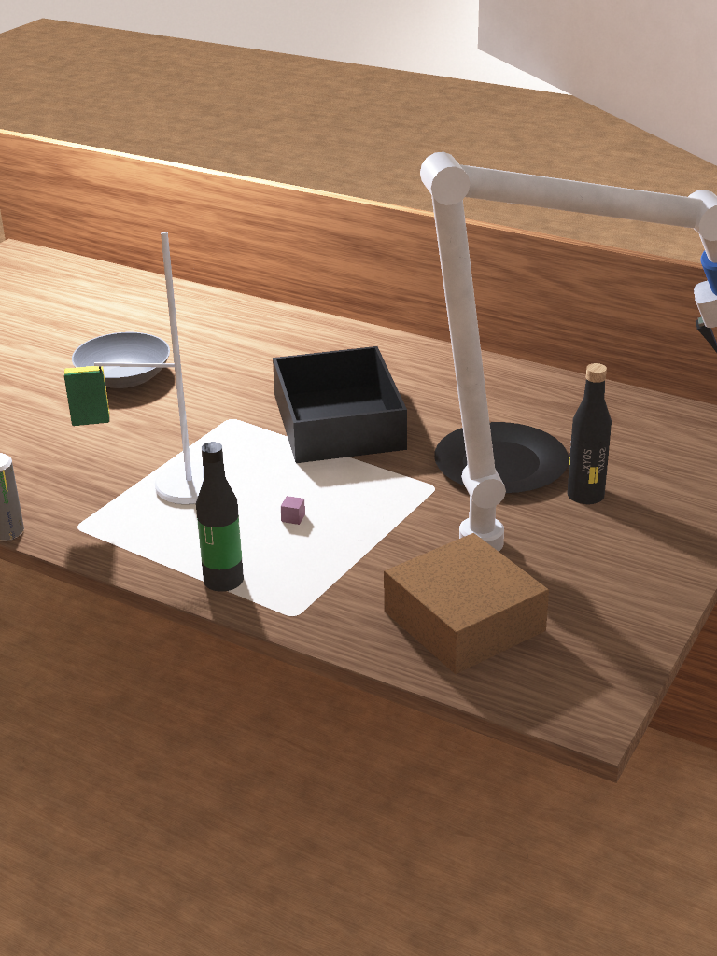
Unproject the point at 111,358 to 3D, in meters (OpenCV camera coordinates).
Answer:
(-0.470, -0.227, 2.627)

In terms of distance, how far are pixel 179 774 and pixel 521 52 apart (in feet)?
16.283

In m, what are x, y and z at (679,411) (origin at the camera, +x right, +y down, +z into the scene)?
(0.569, -0.118, 2.446)

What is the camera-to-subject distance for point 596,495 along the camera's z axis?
2.198 metres

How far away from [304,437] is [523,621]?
0.575 m

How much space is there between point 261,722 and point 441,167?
5.050 feet

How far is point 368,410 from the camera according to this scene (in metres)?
2.462

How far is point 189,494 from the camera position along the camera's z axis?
7.298ft

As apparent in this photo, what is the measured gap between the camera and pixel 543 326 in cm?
256.1

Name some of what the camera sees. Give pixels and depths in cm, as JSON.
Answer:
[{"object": "sponge", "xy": [87, 395], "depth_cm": 214.8}, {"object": "bottle", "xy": [590, 441], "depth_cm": 214.1}]

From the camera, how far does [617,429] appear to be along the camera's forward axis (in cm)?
239.6

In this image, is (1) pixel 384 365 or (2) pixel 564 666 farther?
(1) pixel 384 365

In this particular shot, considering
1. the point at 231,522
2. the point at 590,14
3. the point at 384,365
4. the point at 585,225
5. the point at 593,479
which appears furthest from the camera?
the point at 590,14

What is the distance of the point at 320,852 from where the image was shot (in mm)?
2641

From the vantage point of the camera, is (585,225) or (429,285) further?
(585,225)

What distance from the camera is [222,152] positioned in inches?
233.57

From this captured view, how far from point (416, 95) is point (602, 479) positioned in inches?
185.90

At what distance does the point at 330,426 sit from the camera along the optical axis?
2.298 m
